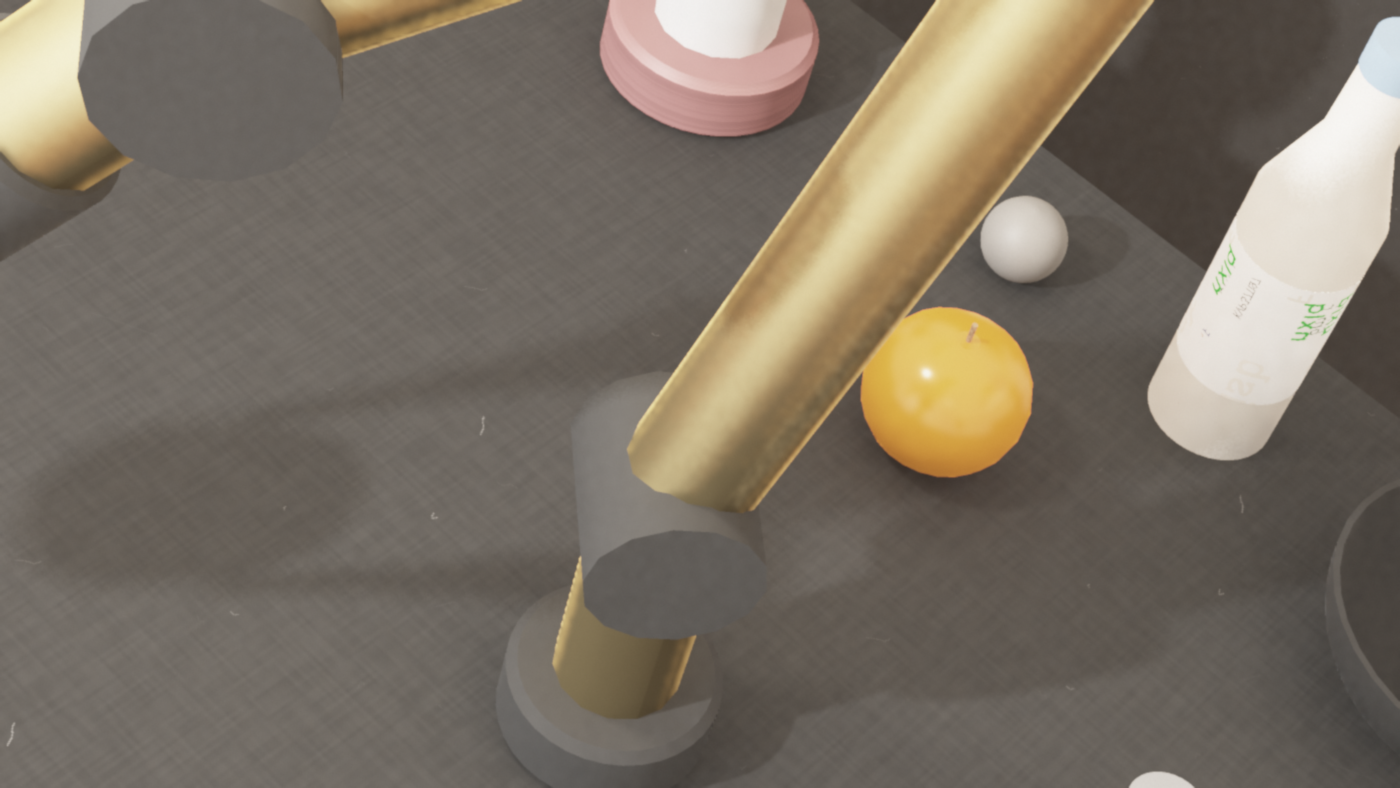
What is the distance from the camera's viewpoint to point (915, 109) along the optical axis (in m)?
0.74

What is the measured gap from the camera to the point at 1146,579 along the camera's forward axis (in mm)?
1107

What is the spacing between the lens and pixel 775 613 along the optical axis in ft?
3.46

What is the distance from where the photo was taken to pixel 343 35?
2.113 feet

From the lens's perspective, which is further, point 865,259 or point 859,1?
point 859,1

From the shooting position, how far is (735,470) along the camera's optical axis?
0.85m

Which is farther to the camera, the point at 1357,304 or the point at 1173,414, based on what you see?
the point at 1357,304

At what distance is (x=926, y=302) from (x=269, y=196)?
0.31 metres

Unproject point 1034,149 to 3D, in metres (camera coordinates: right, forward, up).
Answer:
(0.100, 0.758, 0.073)

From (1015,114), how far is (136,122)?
0.828ft

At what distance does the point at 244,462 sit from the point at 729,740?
0.23m

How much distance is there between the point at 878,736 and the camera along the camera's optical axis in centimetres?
102.4

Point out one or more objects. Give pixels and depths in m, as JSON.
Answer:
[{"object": "bottle", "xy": [1285, 269], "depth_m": 1.072}]

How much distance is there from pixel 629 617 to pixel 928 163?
225mm

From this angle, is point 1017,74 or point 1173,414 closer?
point 1017,74

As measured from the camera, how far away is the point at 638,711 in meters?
0.96

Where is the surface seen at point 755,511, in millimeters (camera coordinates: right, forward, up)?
(19, 888, -41)

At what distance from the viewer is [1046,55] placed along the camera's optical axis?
717 millimetres
